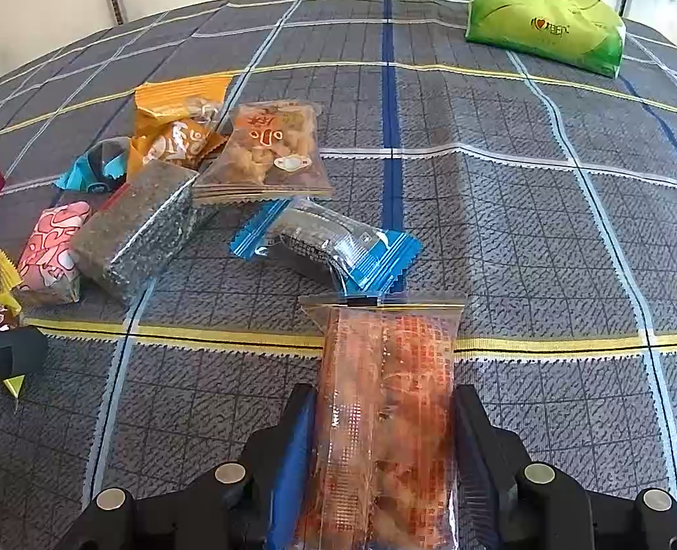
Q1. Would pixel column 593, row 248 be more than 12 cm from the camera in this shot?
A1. Yep

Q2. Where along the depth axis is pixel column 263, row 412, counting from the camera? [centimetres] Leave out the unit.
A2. 12.8

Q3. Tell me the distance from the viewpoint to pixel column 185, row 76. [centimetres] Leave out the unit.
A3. 29.2

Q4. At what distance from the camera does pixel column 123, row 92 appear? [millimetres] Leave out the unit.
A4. 296

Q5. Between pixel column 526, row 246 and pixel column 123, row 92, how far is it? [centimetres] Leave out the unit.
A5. 33.6

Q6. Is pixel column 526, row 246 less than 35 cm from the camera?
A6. Yep

